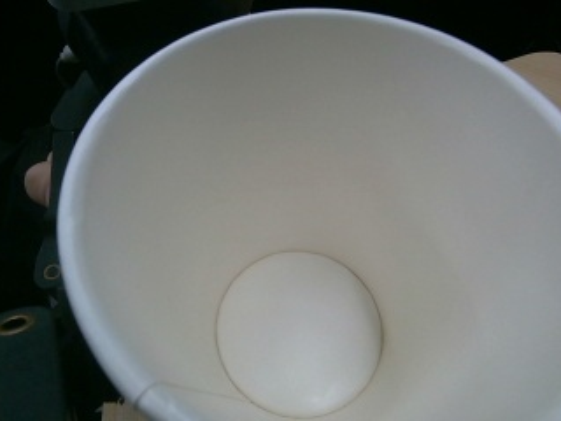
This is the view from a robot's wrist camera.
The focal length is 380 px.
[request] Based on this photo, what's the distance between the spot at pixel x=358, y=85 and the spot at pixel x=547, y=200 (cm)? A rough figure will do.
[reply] Somewhere around 5 cm.
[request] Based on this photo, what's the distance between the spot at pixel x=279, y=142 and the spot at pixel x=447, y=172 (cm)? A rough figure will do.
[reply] Somewhere around 4 cm.
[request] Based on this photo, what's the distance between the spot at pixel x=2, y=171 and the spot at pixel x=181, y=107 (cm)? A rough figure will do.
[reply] Somewhere around 25 cm.
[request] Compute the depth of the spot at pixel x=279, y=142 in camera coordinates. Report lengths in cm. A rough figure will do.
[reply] Roughly 10 cm.
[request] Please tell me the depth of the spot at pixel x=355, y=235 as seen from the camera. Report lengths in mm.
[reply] The camera is 124 mm from the spot at pixel x=355, y=235.
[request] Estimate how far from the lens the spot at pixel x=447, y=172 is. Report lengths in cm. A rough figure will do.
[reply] About 9 cm.
